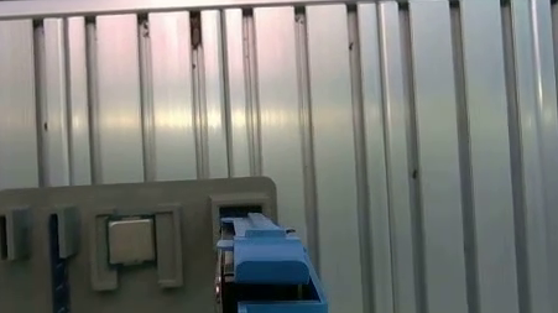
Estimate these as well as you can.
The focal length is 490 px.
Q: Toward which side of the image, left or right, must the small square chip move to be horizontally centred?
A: right
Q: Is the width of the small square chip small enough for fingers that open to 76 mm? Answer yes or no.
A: yes
